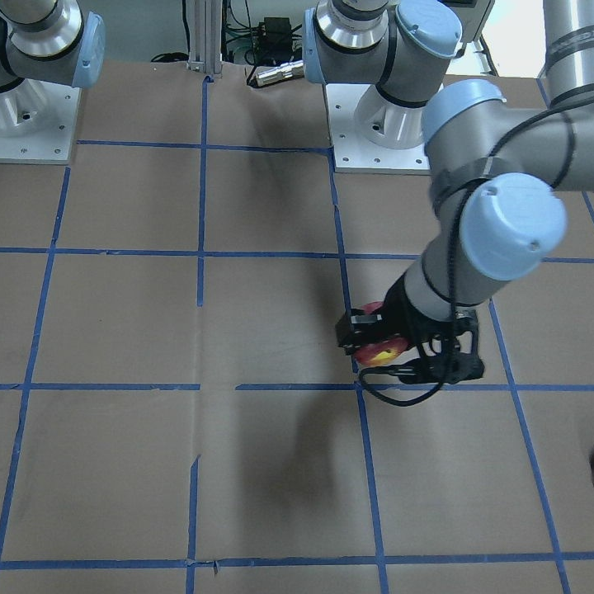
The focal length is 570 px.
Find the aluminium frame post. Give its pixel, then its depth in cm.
(205, 16), 108.6 cm
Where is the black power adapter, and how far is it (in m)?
(274, 32), 2.233 m
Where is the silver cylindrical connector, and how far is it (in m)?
(285, 71), 1.179 m
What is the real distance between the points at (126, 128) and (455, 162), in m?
0.730
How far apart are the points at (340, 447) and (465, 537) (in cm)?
19.8
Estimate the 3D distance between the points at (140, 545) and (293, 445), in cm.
24.4
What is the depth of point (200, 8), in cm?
107.4
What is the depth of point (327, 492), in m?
0.787
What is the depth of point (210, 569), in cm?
73.0
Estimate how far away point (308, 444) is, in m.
0.818
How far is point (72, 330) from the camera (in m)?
0.895
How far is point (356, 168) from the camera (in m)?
0.528
